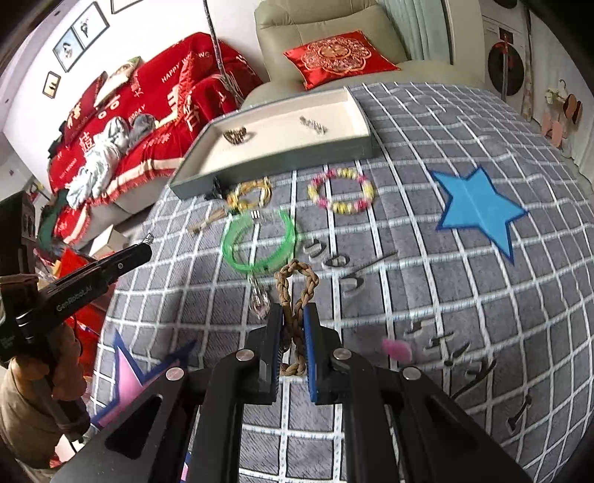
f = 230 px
### How far into the scene is the blue star @ (479, 208), counting from the camera?
172 millimeters

### For the pink star @ (137, 375) and the surface at (366, 357), which is farther from the camera?
the pink star @ (137, 375)

### Compute the depth of the surface at (385, 310) in camera coordinates.
158 millimeters

### I want the one farther from the camera, the surface at (472, 177) or the surface at (196, 112).
the surface at (196, 112)

### I want to know how far the surface at (450, 166) is from the camera.
210 millimeters

### Please tell me whether the surface at (171, 113) or the surface at (159, 347) is farther from the camera.
the surface at (171, 113)

